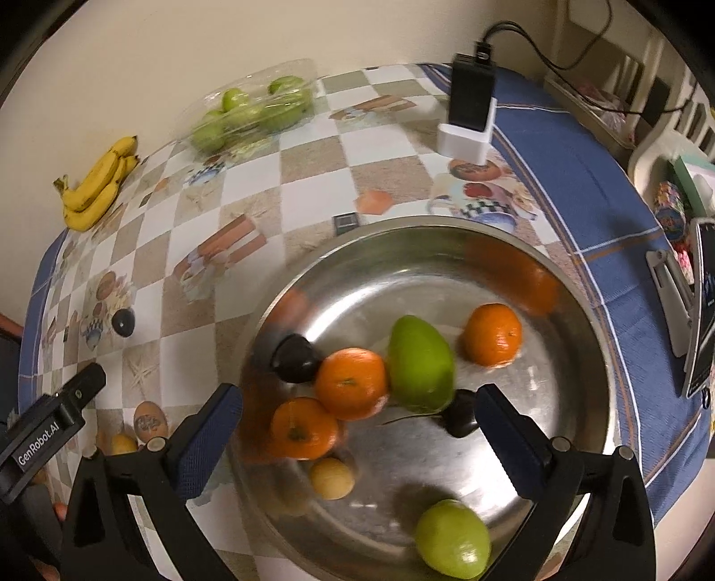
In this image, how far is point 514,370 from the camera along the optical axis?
0.150 meters

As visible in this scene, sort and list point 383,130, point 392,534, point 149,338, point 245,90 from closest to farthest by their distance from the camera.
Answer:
point 392,534, point 149,338, point 383,130, point 245,90

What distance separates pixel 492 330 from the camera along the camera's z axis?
134 mm

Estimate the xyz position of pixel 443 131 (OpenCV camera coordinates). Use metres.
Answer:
(0.078, -0.156, 0.199)

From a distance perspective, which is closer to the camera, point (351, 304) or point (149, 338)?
point (351, 304)

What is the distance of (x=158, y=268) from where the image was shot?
0.742 feet

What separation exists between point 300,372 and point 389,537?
12.2 cm

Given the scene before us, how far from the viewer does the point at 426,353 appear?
0.130 metres

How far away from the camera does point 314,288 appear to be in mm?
167

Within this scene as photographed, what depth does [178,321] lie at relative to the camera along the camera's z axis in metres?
0.201

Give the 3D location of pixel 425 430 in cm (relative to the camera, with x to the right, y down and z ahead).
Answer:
(4.1, 7.3, 14.8)

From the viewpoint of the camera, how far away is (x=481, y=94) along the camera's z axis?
153 millimetres

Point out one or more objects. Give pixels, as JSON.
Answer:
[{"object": "bowl", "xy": [594, 357]}]

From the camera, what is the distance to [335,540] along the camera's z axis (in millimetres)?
121

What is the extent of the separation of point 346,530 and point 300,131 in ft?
1.220

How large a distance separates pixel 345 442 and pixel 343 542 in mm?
69

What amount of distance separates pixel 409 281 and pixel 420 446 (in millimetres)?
105

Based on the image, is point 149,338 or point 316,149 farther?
point 316,149
